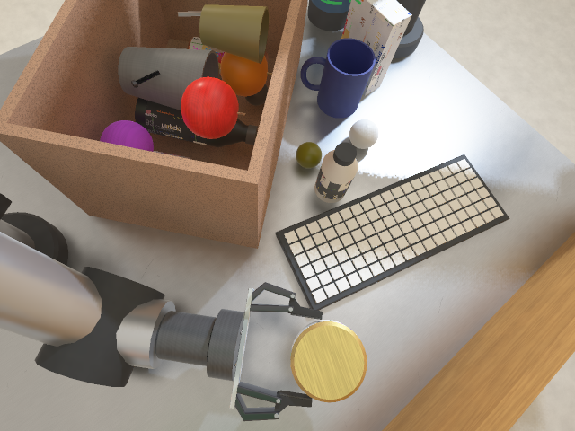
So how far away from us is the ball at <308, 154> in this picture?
566 millimetres
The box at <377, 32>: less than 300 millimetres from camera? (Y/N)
N
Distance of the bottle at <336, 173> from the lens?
503 millimetres
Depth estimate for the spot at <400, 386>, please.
491 millimetres
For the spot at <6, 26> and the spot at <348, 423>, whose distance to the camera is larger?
The spot at <6, 26>
